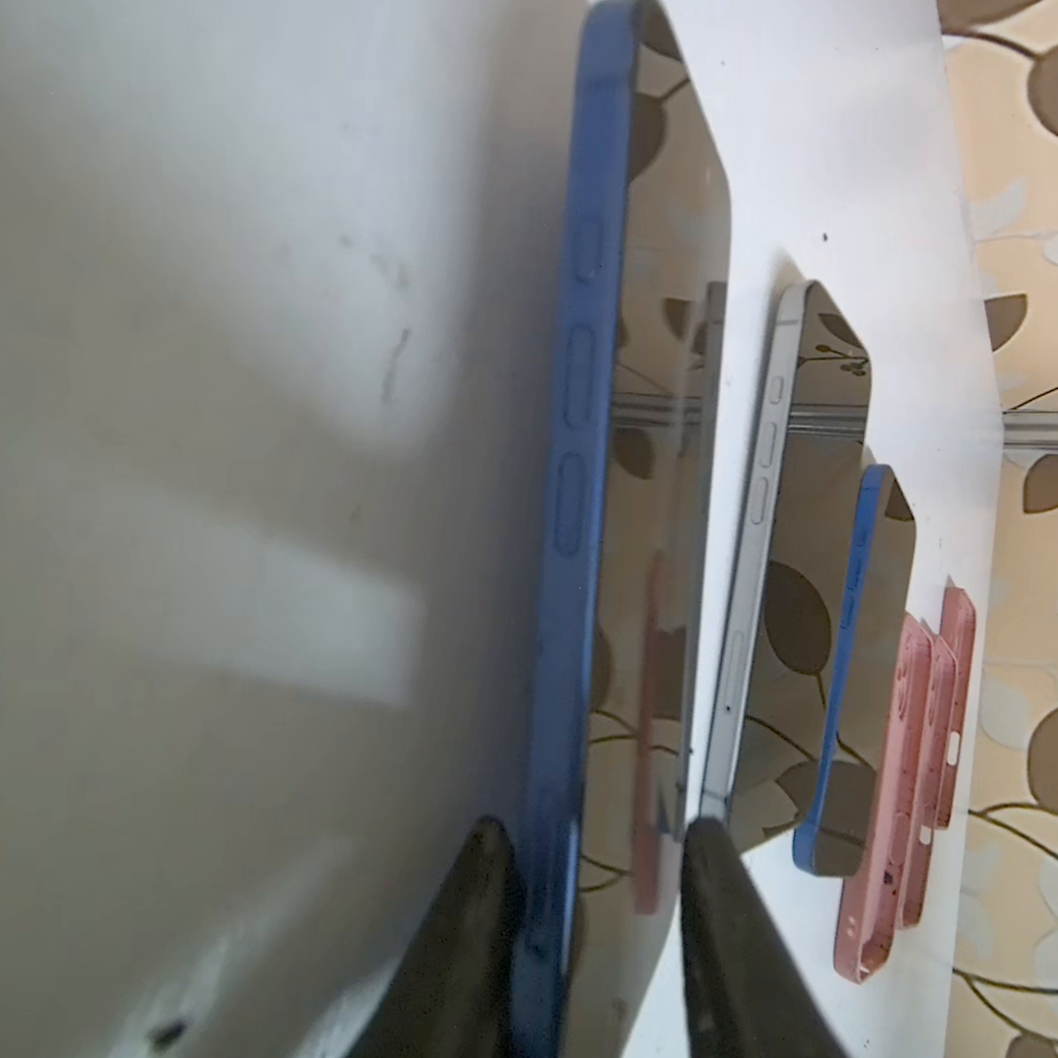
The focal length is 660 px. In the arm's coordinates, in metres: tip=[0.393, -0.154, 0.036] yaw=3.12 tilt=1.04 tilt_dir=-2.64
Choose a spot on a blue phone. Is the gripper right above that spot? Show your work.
Blue phone: pixel (811, 824)
Where the gripper would land: (596, 862)
Gap right in the picture ~ 0.148 m
Gap up in the picture ~ -0.062 m (as if seen from straight overhead; perspective puts the point's pixel above the landing spot)
Picture right, in the arm's axes = (cos(yaw), sin(yaw)) = (cos(3.12), sin(3.12)) = (-1.000, 0.022)
Picture up, in the arm's axes = (-sin(yaw), cos(yaw)) = (-0.022, -1.000)
Move = gap right * picture right + gap up * picture up = 0.148 * (-1.000, 0.022) + (-0.062) * (-0.022, -1.000) = (-0.147, 0.065) m
Target = tip + move = (0.393, -0.154) + (-0.147, 0.065) = (0.246, -0.089) m
Distance to move = sqrt((-0.147)**2 + 0.065**2) = 0.161 m
Lined up (within 0.02 m)? 0.161 >= 0.02, so no
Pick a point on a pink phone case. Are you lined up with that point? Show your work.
Pink phone case: pixel (955, 619)
Where the gripper would land: (596, 862)
Gap right in the picture ~ 0.440 m
Gap up in the picture ~ -0.048 m (as if seen from straight overhead; perspective puts the point's pixel above the landing spot)
Picture right, in the arm's axes = (cos(yaw), sin(yaw)) = (cos(3.12), sin(3.12)) = (-1.000, 0.022)
Picture up, in the arm's axes = (-sin(yaw), cos(yaw)) = (-0.022, -1.000)
Move = gap right * picture right + gap up * picture up = 0.440 * (-1.000, 0.022) + (-0.048) * (-0.022, -1.000) = (-0.439, 0.058) m
Target = tip + move = (0.393, -0.154) + (-0.439, 0.058) = (-0.046, -0.096) m
Distance to move = sqrt((-0.439)**2 + 0.058**2) = 0.443 m
Lined up (within 0.02 m)? 0.443 >= 0.02, so no
